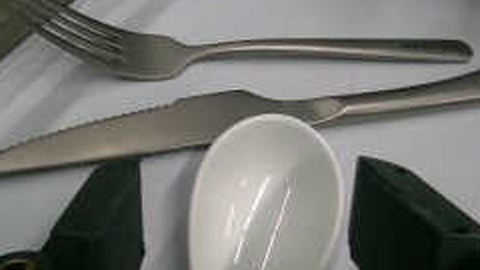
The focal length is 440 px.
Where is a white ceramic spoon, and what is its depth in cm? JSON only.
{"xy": [267, 223], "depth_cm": 11.5}
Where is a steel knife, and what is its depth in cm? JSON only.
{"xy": [187, 123], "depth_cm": 14.8}
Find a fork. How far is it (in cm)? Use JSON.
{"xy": [237, 49], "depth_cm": 17.1}
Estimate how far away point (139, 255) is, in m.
0.116
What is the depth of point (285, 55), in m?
0.176
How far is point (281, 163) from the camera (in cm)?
11.6
